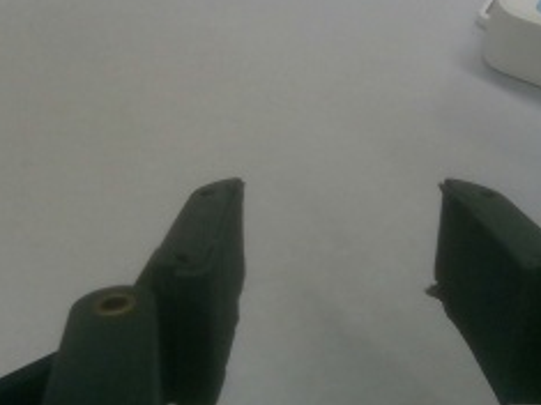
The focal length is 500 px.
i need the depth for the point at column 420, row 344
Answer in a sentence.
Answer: It's roughly 0.145 metres from the lens.
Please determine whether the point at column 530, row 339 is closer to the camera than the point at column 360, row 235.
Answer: Yes
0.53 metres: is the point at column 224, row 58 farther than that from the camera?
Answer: No
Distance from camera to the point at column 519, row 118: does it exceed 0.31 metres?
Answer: No
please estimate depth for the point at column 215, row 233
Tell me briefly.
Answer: Approximately 0.081 metres.
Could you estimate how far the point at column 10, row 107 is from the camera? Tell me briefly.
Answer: Maybe 0.213 metres.
